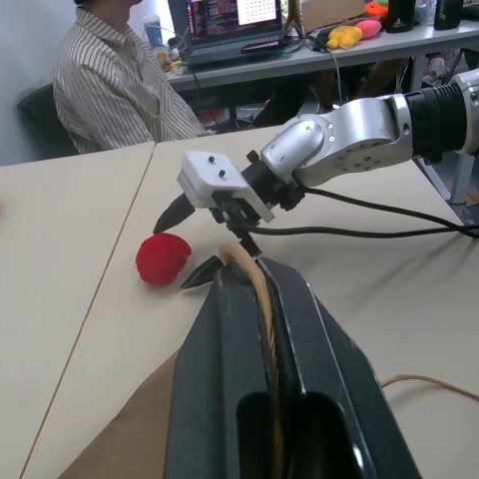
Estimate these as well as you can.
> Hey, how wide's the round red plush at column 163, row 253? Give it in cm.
5.1
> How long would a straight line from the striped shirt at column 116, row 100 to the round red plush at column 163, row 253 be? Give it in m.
0.606
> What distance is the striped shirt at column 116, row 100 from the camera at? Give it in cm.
89.2
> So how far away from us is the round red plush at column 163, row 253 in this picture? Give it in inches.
16.3
